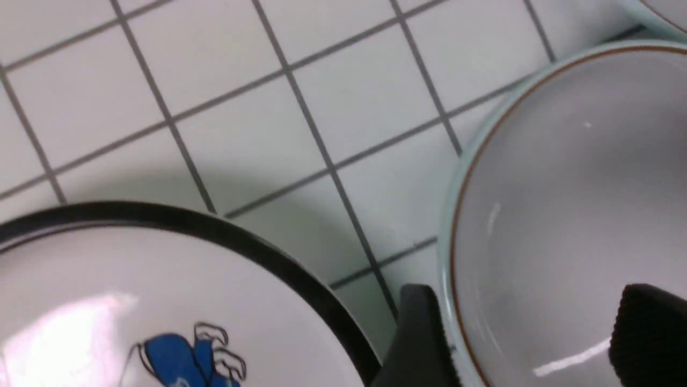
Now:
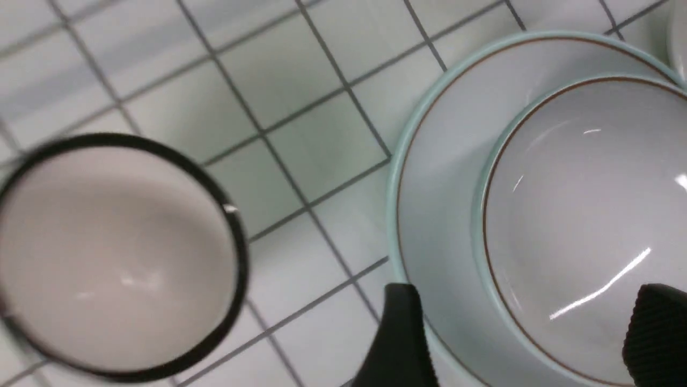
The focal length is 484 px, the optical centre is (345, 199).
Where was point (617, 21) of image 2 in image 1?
out of view
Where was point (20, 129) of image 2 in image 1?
out of view
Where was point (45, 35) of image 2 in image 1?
out of view
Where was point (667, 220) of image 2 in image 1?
out of view
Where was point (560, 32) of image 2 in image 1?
out of view
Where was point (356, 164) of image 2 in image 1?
out of view
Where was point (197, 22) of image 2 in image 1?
out of view
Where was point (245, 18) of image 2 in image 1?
out of view
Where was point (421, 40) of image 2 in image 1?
out of view
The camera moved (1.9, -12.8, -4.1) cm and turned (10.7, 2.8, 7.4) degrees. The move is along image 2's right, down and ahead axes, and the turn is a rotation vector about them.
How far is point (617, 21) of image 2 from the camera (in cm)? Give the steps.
Match in image 1: out of view, so can't triangulate
Estimated depth ≈ 27.5 cm
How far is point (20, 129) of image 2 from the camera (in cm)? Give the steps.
Match in image 1: out of view, so can't triangulate
Estimated depth ≈ 23.3 cm
